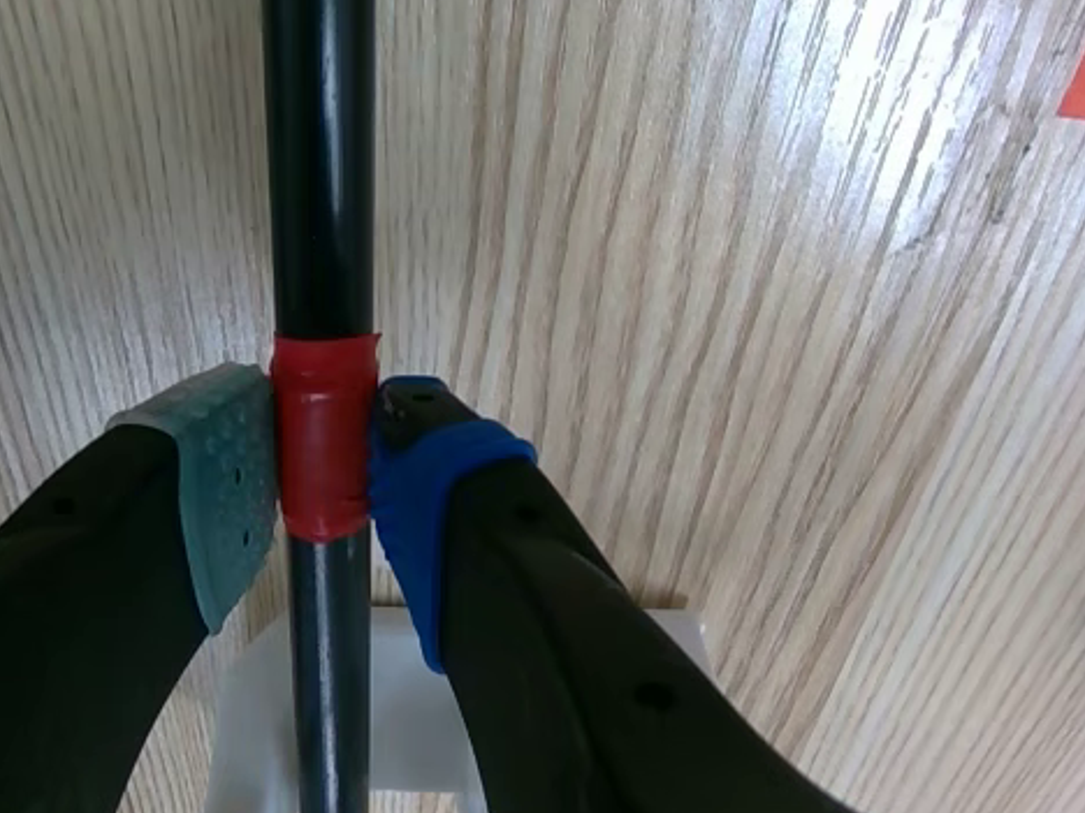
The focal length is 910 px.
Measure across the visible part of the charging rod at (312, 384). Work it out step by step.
True size ≈ 1.2 cm
Opposite edges: (274, 384), (374, 384)
Size in the image = 374 − 274 = 100 px
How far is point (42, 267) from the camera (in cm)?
13.0
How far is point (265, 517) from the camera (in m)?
0.115
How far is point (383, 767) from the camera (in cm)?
16.2
